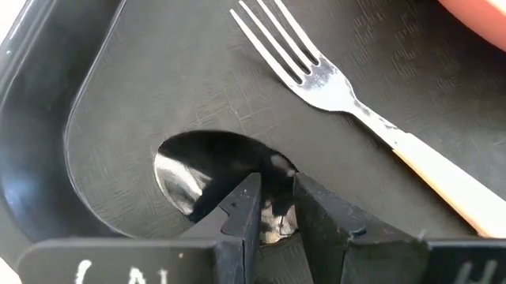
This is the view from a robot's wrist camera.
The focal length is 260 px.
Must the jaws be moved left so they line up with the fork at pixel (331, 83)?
No
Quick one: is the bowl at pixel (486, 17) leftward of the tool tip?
No
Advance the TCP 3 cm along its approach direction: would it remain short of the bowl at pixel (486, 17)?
No
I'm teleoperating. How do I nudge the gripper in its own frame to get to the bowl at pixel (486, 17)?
Right 8.3 cm, then up 6.9 cm, then forward 1.8 cm
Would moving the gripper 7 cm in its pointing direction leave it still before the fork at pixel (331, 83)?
No
